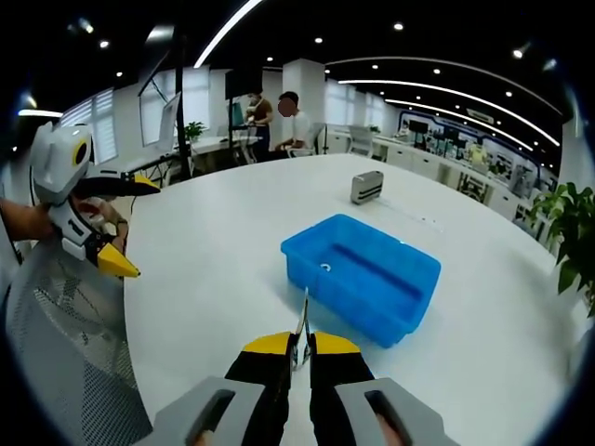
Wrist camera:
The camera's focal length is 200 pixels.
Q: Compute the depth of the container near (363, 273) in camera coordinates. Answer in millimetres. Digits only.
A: 260
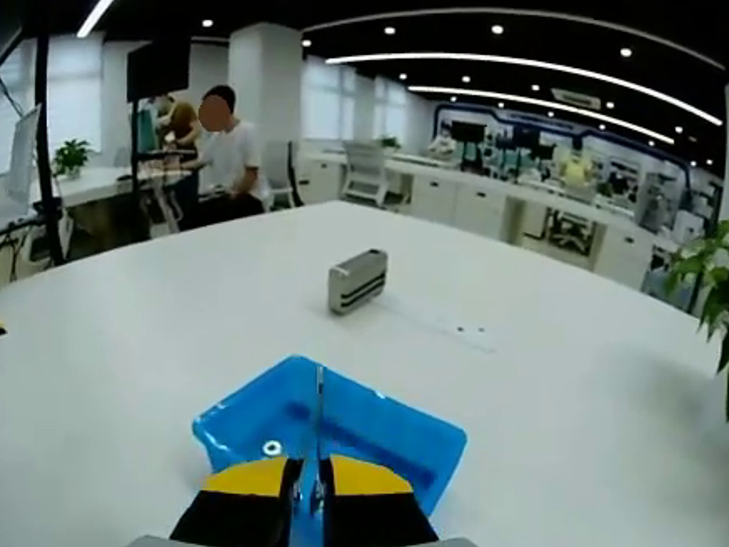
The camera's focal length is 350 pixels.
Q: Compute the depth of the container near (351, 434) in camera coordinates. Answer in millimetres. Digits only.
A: 281
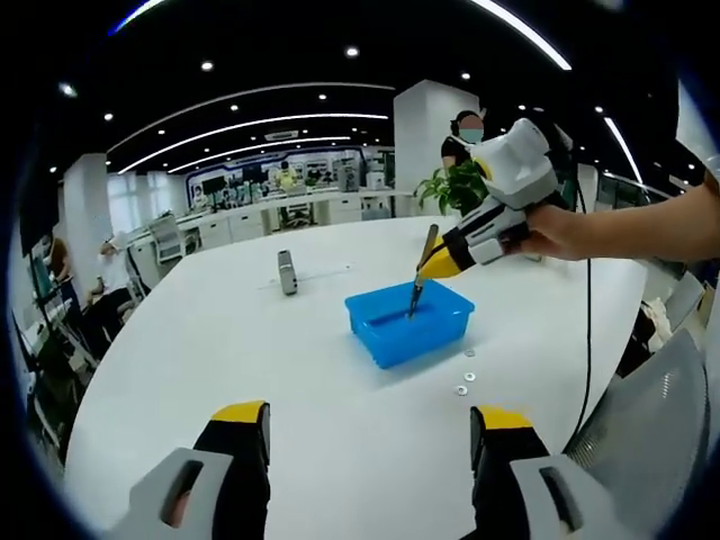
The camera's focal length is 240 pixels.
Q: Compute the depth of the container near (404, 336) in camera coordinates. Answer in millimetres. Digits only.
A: 287
